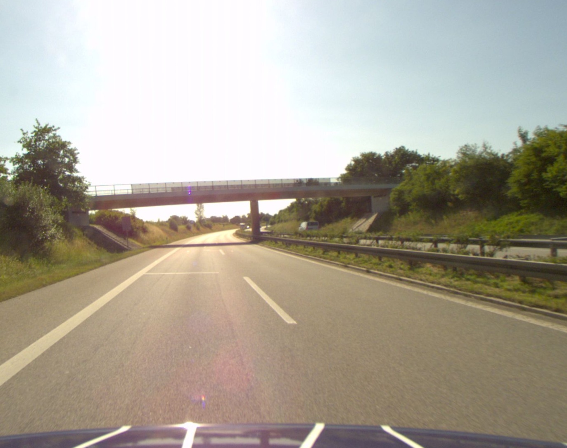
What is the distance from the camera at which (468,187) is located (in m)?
40.1

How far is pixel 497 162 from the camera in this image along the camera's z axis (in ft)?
130

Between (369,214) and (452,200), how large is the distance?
21159 mm

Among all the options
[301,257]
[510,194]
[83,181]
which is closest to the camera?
[301,257]

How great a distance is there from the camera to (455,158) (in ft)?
139

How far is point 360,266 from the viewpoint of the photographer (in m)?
14.8

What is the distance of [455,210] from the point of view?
1695 inches

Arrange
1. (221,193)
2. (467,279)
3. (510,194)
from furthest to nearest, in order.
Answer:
(221,193) > (510,194) > (467,279)

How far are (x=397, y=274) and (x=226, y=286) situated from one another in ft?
17.1

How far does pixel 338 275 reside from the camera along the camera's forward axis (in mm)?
13340

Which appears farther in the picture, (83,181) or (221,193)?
(221,193)

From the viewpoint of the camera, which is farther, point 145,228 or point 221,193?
point 145,228

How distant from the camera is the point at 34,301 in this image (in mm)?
8057

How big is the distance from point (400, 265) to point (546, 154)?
23379 mm

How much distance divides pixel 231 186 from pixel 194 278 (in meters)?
35.4

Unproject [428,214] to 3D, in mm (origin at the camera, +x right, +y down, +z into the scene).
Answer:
(14774, -951, 46261)

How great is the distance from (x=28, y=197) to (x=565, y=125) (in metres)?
37.3

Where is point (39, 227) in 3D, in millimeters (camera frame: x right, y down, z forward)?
(-14442, 157, 19459)

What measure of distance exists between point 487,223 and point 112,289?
3316 cm

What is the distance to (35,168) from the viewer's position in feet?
95.3

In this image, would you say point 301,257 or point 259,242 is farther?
point 259,242

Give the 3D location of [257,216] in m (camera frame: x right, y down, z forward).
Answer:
(-4.15, -1.00, 51.14)

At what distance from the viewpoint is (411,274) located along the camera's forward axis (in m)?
12.0
